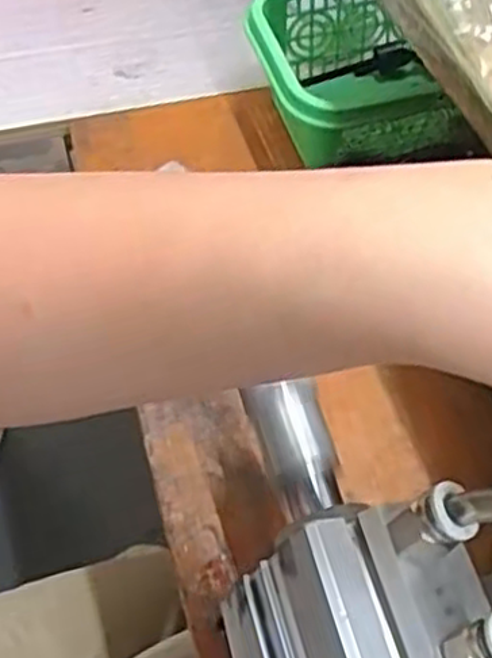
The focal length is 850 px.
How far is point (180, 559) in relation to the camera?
1.021 feet

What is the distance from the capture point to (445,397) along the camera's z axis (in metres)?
0.348

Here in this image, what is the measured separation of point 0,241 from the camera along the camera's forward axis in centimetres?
20.1

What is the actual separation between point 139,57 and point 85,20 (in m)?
0.044

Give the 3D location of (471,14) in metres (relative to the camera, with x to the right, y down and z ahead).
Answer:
(0.073, -0.103, 0.269)

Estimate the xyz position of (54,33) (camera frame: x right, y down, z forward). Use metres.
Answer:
(-0.105, -0.163, 0.462)

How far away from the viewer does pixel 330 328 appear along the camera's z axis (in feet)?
0.513

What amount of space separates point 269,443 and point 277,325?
10.3cm

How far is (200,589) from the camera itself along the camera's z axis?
0.305 meters

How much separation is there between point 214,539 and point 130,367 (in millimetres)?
138

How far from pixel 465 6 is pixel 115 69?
0.227m

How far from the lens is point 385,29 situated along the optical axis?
430mm

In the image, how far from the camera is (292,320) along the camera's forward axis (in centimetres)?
15.8

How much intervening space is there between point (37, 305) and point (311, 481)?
103 mm

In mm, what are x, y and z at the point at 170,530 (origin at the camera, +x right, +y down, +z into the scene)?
(-27, 72, 320)

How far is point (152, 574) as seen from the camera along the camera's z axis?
560 millimetres

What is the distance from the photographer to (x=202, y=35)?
0.461m
